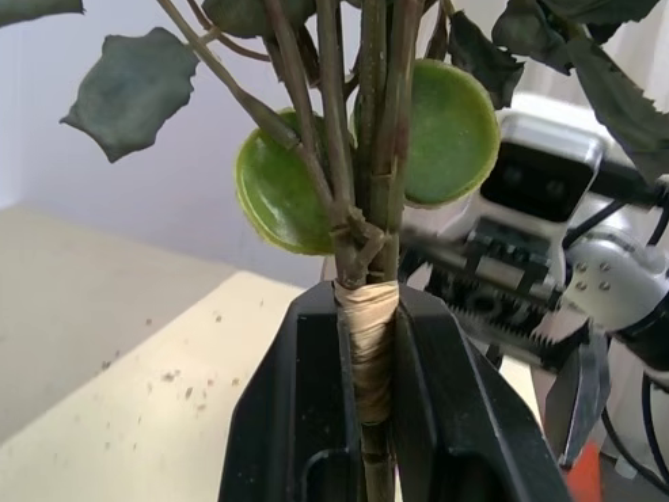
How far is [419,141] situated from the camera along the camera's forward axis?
0.092m

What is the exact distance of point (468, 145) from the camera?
0.304ft

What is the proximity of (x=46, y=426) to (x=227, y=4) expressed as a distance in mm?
401

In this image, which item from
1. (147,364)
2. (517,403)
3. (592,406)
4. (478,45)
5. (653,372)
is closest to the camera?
(517,403)

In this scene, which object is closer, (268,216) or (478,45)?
(268,216)

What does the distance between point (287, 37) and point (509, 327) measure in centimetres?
18.1

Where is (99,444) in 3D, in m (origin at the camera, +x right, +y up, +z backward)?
(-0.173, -0.142, -0.381)

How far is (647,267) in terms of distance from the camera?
0.972ft

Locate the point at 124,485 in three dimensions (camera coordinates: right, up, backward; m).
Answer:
(-0.141, -0.157, -0.348)

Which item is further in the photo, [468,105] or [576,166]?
[576,166]

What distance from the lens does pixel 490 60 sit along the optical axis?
0.132 metres

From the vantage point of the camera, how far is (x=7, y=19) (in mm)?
93

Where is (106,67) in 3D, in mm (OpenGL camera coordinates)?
(-40, 32, -92)

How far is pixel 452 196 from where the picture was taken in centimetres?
9.2

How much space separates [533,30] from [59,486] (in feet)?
1.219

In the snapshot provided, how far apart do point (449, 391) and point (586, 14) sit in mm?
83

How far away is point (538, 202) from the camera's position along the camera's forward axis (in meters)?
0.225

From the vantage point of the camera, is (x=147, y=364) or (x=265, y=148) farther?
(x=147, y=364)

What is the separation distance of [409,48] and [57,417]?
41.9cm

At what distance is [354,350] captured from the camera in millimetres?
85

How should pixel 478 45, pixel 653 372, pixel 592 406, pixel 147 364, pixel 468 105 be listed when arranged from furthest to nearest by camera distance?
1. pixel 147 364
2. pixel 653 372
3. pixel 592 406
4. pixel 478 45
5. pixel 468 105

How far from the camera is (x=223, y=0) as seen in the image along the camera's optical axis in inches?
3.24

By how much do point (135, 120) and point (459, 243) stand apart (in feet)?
0.554
